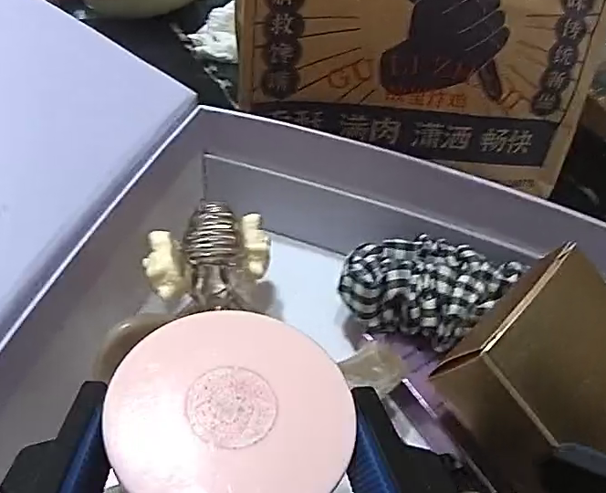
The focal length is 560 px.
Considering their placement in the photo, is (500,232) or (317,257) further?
(317,257)

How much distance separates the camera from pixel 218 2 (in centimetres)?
38.8

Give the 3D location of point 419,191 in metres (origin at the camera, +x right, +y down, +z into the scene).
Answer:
(0.042, -0.020, 0.199)

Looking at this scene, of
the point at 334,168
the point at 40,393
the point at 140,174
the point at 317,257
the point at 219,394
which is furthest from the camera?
the point at 317,257

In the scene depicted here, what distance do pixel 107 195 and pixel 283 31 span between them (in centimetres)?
8.9

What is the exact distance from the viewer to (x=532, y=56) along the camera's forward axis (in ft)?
0.670

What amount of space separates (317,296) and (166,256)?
0.222ft

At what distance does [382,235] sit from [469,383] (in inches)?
3.69

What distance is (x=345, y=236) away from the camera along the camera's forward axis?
0.732 feet

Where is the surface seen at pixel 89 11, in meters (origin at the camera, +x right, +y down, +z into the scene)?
(-0.155, -0.178, 0.372)

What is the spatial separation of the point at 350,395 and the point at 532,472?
57 mm

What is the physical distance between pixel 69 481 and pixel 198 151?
152 mm

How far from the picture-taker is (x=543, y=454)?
119mm

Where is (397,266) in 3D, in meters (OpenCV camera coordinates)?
(0.031, 0.006, 0.182)

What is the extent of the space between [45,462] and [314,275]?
150 mm

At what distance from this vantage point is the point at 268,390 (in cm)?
10.9

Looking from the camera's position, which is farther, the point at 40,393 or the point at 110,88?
the point at 110,88

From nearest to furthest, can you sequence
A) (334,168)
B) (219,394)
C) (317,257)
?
(219,394)
(334,168)
(317,257)

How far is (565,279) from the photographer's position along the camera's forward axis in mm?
134

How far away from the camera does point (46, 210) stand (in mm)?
153

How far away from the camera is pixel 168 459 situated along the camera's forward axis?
3.79 inches

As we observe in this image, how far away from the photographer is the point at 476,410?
0.132 meters

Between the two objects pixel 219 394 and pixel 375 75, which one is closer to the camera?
pixel 219 394
